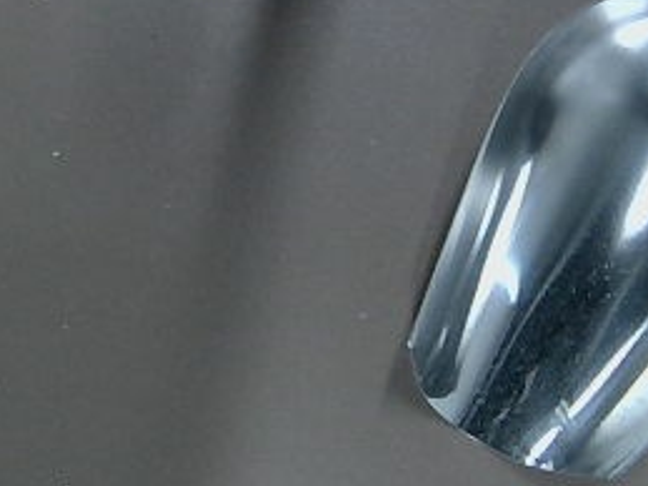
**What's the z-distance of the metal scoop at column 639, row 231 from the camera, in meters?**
Somewhere near 0.351 meters.

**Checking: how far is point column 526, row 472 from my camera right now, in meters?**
It's about 0.372 meters away.

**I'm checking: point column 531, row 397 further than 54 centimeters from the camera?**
No.

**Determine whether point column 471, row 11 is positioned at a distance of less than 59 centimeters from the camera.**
Yes.

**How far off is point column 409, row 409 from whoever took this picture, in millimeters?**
That's 370 millimeters.

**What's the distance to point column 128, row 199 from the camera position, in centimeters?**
Point column 128, row 199 sits about 36.6 centimeters away.

